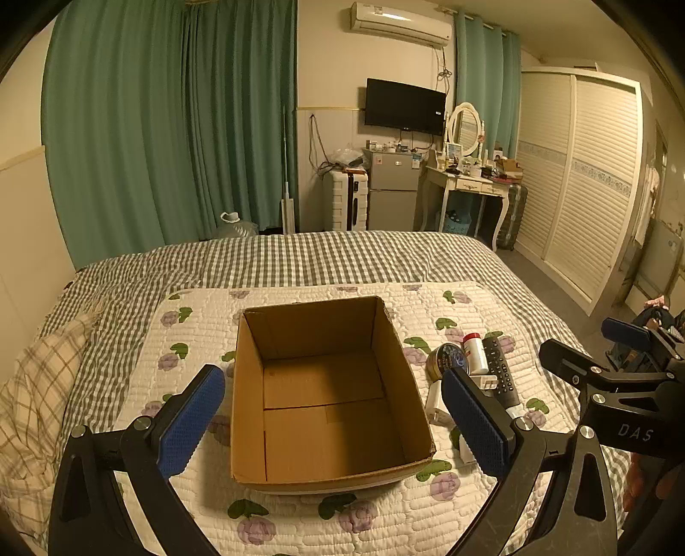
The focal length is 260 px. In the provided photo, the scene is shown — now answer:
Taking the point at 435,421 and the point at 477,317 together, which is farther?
the point at 477,317

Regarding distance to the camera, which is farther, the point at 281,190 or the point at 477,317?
the point at 281,190

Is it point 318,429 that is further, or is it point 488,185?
point 488,185

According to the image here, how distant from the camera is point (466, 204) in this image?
2.738m

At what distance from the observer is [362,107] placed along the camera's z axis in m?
2.198

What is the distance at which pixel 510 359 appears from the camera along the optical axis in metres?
0.400

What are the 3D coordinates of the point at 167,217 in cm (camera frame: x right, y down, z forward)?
(-137.6, -55.0, 174.6)

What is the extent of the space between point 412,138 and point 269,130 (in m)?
1.482

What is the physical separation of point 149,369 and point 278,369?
9.21 inches

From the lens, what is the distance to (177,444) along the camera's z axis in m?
0.064

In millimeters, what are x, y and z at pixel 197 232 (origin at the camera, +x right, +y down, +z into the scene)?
(-1411, -532, 2326)

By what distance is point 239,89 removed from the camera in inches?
70.47

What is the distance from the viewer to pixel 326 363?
384mm

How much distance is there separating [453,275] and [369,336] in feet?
1.215

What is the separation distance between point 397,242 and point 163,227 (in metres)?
1.882

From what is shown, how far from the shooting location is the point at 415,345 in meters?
0.434

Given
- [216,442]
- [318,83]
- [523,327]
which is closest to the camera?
[216,442]

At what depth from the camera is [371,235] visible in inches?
30.36

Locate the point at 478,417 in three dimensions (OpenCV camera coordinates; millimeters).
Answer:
(50, 47, 75)

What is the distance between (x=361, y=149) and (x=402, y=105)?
684 mm

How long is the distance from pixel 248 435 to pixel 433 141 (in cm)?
307.9

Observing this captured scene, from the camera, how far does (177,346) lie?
387 mm

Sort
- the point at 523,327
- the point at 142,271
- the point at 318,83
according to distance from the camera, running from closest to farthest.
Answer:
the point at 523,327 → the point at 142,271 → the point at 318,83
